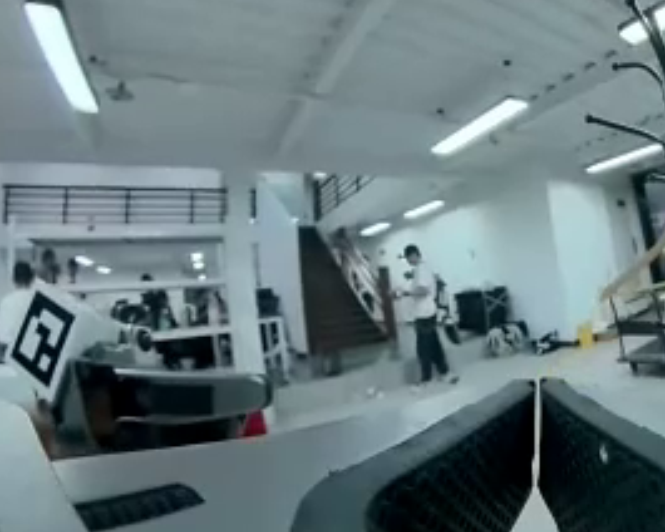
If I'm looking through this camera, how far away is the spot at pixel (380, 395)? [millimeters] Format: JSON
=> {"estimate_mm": 4596}
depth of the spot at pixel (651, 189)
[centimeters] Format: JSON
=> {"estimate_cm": 361.2}
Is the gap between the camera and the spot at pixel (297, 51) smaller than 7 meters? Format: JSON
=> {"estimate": true}
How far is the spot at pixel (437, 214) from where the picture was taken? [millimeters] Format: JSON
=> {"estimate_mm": 5858}
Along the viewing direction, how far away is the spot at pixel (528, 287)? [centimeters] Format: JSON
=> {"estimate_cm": 466.6}
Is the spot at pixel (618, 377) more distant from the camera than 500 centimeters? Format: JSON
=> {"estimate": false}
